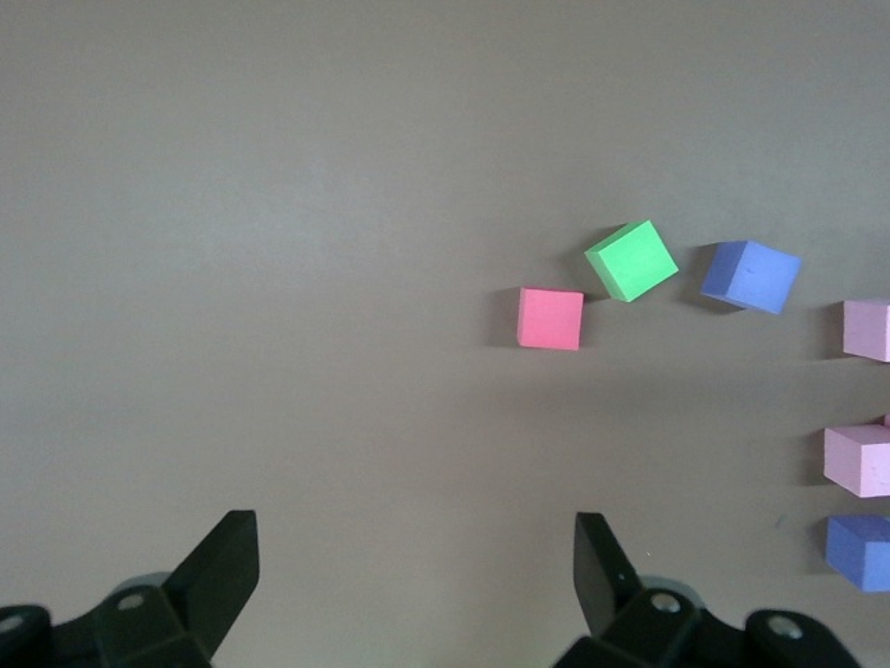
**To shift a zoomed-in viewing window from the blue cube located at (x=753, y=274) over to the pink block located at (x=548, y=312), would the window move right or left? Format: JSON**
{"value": "left"}

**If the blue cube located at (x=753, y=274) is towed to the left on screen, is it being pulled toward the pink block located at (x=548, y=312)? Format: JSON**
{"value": "yes"}

